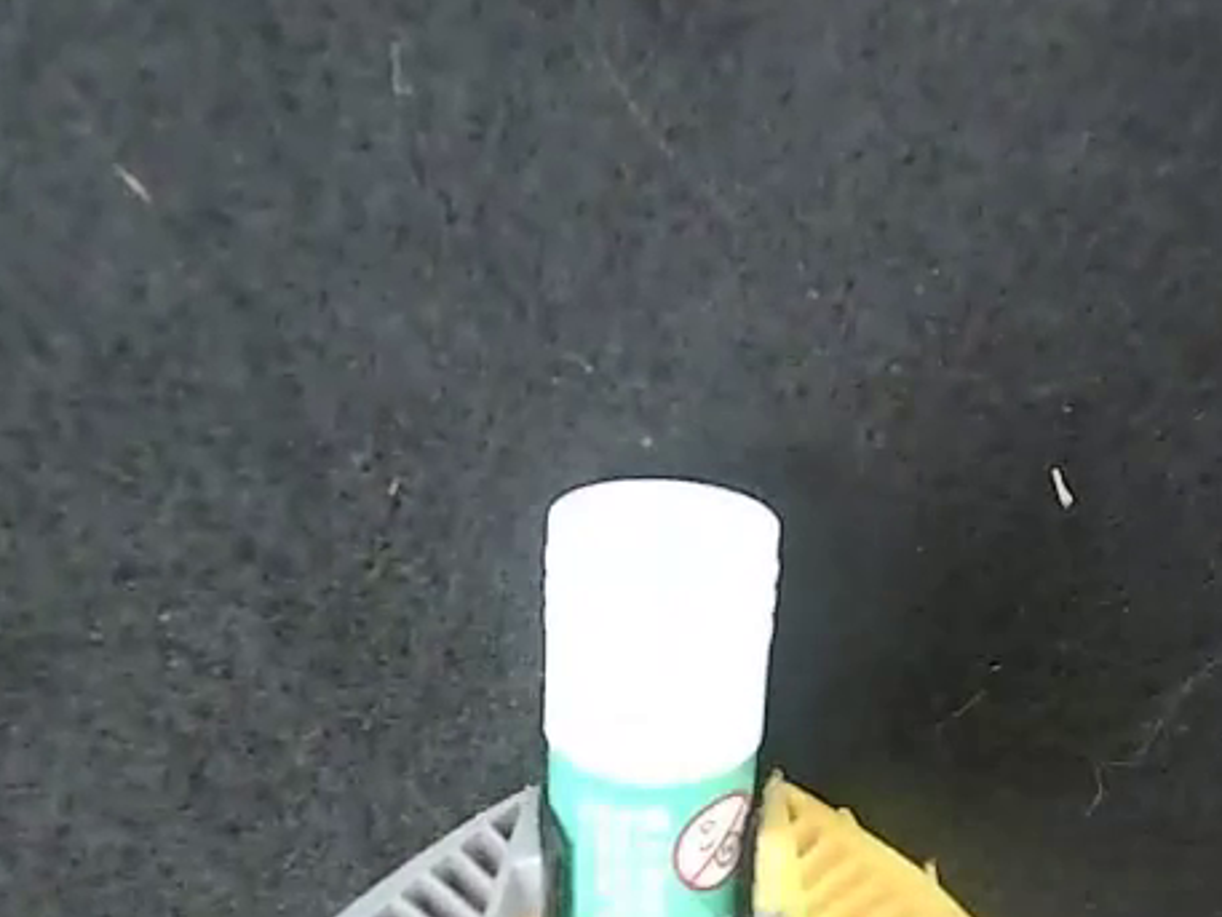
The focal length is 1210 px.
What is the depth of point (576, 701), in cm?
11.1
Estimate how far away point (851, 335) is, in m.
0.12
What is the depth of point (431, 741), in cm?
13.4
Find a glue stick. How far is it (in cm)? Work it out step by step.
Pixel: (656, 792)
Edges: (546, 866), (739, 866)
Size in the image = 739 - 546 = 193 px
True size: about 1.9 cm
Depth = focal length * true size / size in the image = 1210 * 1.9 / 193 = 11.9 cm
